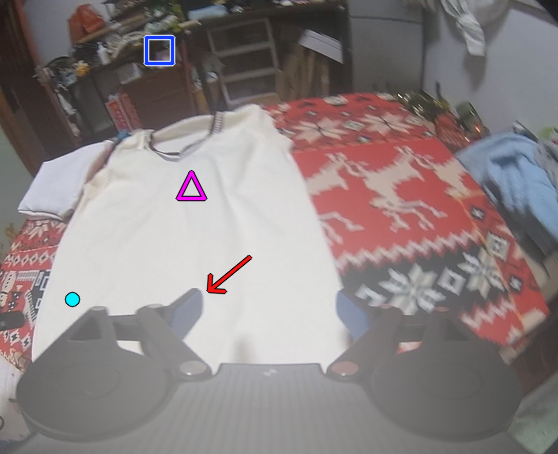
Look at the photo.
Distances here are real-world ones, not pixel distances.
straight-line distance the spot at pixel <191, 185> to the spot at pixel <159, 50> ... 1.675 meters.
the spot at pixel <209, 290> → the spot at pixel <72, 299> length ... 0.209 meters.
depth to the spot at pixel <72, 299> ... 0.264 meters.
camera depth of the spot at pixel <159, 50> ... 1.361 meters.
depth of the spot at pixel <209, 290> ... 0.247 meters.
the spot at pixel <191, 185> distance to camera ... 0.367 meters.
